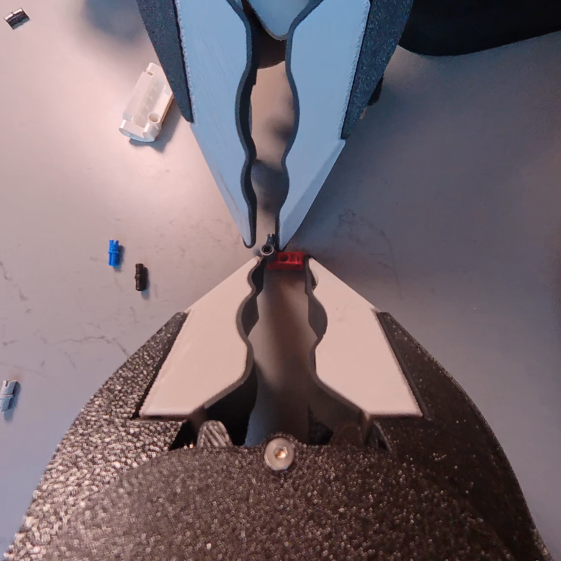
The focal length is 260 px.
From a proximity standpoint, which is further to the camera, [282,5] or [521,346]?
[521,346]

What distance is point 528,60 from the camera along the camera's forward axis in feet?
0.595

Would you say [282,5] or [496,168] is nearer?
[282,5]

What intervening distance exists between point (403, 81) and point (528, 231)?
0.129m

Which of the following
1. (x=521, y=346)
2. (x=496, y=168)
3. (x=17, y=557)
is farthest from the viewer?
(x=496, y=168)

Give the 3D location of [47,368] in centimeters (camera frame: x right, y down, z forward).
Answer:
(-13.1, 5.0, 14.9)

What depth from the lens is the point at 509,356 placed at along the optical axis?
13.4cm

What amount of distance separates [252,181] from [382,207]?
84mm

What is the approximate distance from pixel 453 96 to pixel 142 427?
0.248 metres

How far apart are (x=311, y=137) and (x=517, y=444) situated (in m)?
0.176

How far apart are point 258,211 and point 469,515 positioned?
15.6 cm

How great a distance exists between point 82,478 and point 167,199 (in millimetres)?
155

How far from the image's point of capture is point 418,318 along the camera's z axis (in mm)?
143

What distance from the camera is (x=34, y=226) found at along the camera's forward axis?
0.173 meters

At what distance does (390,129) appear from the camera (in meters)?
0.175

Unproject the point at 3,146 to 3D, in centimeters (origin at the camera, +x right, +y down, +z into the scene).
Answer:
(-19.2, -9.3, 19.0)

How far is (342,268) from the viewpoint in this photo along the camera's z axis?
0.153 m

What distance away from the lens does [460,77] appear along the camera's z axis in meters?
0.182

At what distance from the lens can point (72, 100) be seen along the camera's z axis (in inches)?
7.77

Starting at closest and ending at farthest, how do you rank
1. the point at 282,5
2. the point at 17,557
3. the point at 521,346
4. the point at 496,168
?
the point at 17,557 < the point at 282,5 < the point at 521,346 < the point at 496,168

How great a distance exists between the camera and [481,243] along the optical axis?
0.495ft

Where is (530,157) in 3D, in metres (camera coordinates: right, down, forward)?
(0.158, -0.077, 0.163)

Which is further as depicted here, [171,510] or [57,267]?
[57,267]
